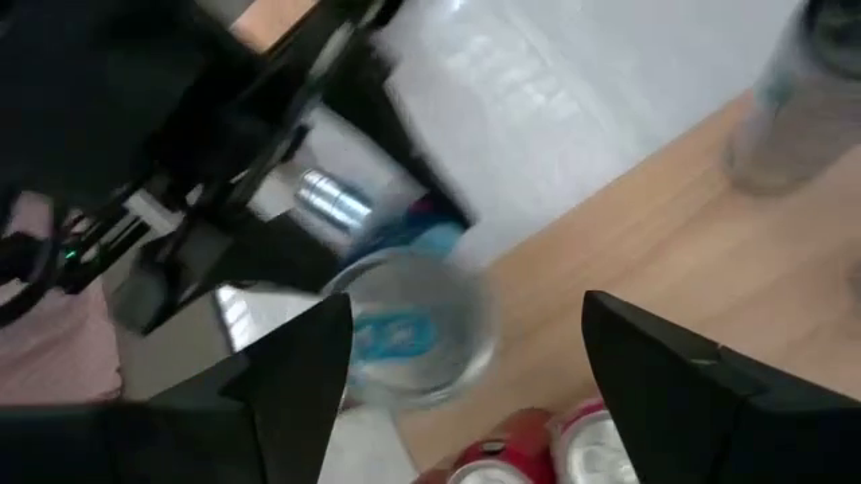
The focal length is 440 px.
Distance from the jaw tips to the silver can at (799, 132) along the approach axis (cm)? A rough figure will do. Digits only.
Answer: 11
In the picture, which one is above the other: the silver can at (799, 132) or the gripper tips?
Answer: the silver can at (799, 132)
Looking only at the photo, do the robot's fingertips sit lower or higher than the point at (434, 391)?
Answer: higher
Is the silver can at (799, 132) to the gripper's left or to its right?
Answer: right
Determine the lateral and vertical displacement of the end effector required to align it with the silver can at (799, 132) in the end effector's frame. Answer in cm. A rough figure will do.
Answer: 17 to the right, then 3 up
